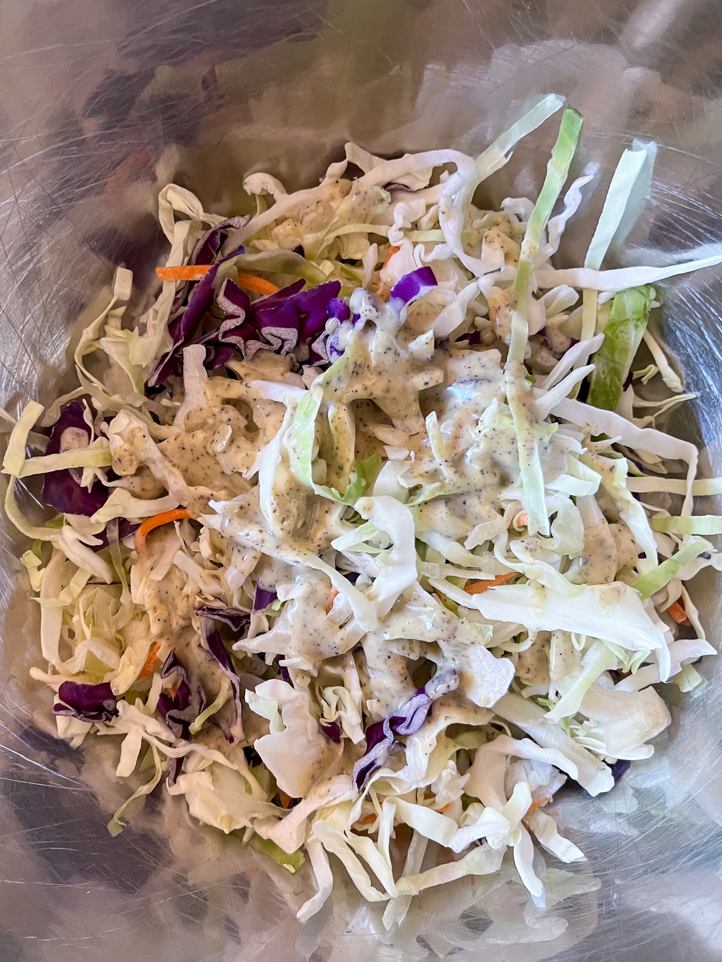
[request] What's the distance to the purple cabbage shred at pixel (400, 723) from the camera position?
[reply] Approx. 201 millimetres.
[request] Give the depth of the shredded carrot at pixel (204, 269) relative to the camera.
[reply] Approx. 216 millimetres.
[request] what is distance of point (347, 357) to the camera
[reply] Approx. 198 millimetres.
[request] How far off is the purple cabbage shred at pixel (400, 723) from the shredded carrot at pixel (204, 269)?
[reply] Approx. 121 millimetres.
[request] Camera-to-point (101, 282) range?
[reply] Approx. 218 millimetres.
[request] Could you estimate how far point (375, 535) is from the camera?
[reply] Approx. 195 millimetres.
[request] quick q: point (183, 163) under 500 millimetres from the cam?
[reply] Yes.
